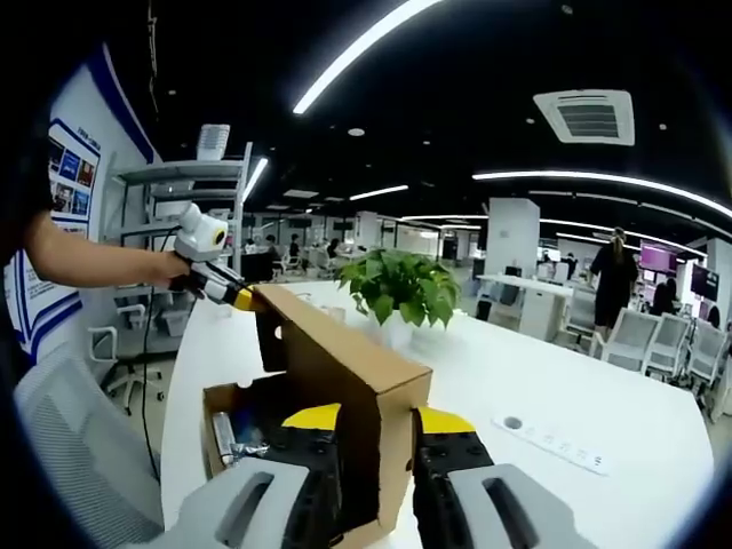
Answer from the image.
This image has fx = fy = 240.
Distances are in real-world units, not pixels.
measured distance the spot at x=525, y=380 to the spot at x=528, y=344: 0.306 m
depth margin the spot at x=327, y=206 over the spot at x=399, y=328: 5.061 m
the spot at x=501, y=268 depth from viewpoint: 4.988 m
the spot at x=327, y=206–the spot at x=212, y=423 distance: 6.113 m
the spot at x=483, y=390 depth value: 0.504 m
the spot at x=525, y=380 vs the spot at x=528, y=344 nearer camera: the spot at x=525, y=380
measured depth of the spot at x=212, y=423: 0.260 m
